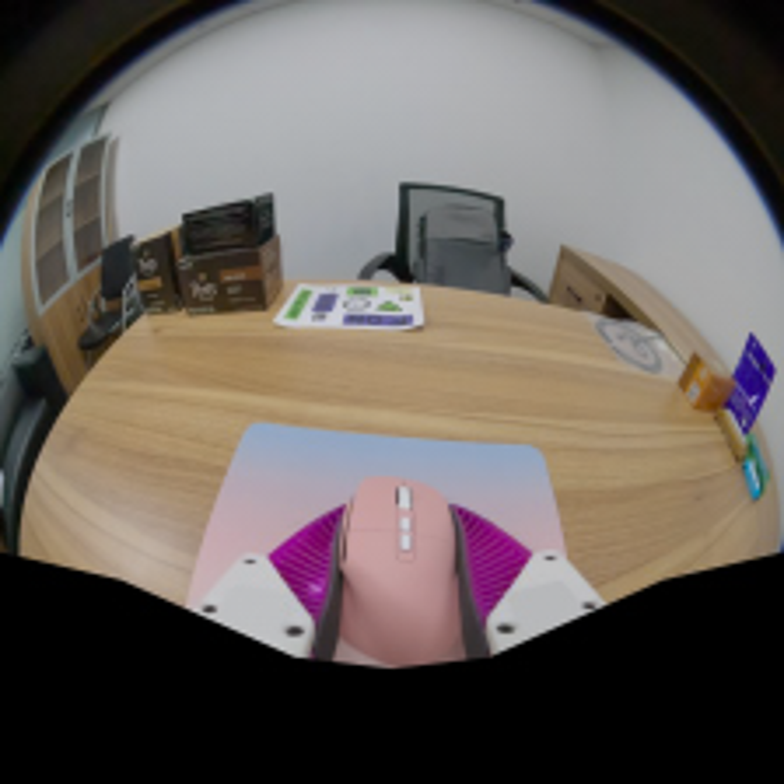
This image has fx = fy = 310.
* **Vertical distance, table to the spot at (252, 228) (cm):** 12.8
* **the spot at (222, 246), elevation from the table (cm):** 10.7
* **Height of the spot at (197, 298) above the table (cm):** 3.1
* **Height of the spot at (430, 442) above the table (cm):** 0.0
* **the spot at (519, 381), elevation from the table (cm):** 0.0
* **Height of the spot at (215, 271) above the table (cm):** 7.2
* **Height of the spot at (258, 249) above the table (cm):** 9.6
